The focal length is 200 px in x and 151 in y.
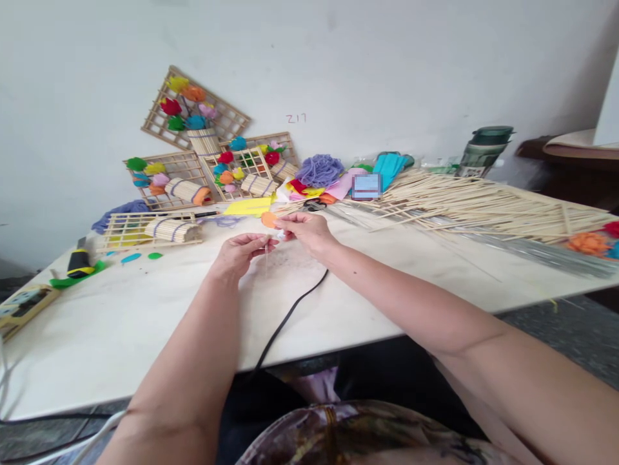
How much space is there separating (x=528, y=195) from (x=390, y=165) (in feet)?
1.120

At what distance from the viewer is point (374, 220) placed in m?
0.488

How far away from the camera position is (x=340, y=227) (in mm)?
477

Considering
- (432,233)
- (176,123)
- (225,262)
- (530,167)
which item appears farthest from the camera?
(530,167)

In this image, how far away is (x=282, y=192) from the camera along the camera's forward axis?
22.87 inches

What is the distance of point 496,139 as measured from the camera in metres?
0.511

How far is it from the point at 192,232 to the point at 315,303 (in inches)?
15.19

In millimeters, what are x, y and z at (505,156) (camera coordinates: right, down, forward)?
(821, -425, 902)

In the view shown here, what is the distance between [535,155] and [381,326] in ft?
4.194

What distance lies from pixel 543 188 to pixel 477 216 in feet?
4.109

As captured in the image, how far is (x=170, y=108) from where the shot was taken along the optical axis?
47.8cm

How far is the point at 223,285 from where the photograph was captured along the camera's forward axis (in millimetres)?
289

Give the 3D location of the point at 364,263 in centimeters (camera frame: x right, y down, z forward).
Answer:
(7.0, 5.3, 26.7)

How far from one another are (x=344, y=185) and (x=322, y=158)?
12.6 cm

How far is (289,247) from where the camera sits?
1.409 ft

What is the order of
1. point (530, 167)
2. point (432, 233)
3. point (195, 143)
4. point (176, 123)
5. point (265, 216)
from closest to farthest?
point (265, 216), point (432, 233), point (176, 123), point (195, 143), point (530, 167)

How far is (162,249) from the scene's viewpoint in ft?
1.427

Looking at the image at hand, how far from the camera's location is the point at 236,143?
569 mm

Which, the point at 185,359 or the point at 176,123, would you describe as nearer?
the point at 185,359

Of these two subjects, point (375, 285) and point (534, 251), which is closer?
point (375, 285)

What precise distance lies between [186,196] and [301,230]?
50.2 cm

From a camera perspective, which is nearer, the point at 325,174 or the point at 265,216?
the point at 265,216

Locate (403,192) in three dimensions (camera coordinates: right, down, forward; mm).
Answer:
(236, -135, 528)
